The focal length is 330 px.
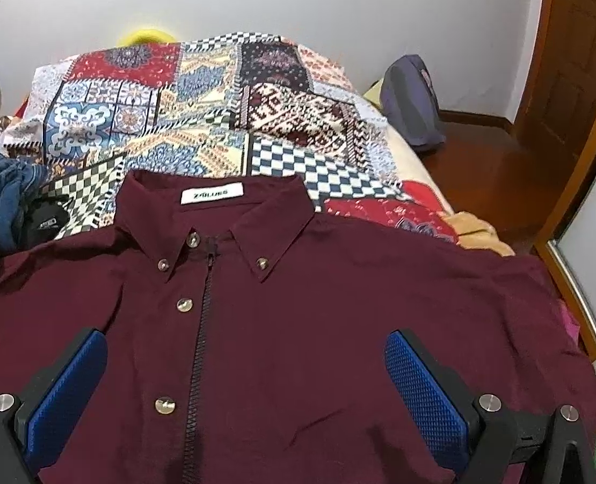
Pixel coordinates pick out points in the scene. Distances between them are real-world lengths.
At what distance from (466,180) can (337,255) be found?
1.317 metres

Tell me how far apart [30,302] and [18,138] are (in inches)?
17.32

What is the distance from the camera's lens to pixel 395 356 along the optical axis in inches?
4.30

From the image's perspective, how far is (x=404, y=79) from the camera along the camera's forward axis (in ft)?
4.462

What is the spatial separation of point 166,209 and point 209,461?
214 mm

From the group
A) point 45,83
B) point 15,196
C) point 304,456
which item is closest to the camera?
point 304,456

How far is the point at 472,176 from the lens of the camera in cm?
139.7

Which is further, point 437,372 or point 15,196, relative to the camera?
point 15,196

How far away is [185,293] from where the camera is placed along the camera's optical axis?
263mm

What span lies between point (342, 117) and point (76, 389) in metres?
0.586

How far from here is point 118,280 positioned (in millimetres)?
259

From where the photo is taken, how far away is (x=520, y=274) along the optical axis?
0.314 metres

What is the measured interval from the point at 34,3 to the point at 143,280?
159.3 centimetres

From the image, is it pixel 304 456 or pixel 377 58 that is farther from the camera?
pixel 377 58

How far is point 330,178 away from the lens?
431mm

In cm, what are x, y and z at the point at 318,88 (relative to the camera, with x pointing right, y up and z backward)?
(4.9, 29.8, -60.2)

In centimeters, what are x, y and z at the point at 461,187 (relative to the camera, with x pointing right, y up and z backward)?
(73.1, 23.3, -132.6)

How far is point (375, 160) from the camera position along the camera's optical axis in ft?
1.793

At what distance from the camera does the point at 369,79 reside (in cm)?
151.9

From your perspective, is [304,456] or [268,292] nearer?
[304,456]

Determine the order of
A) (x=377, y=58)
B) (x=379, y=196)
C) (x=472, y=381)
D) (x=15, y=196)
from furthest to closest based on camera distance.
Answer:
(x=377, y=58), (x=379, y=196), (x=15, y=196), (x=472, y=381)

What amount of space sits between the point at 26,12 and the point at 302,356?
5.749 ft

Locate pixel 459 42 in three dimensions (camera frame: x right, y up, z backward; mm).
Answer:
(918, 1046, -1391)
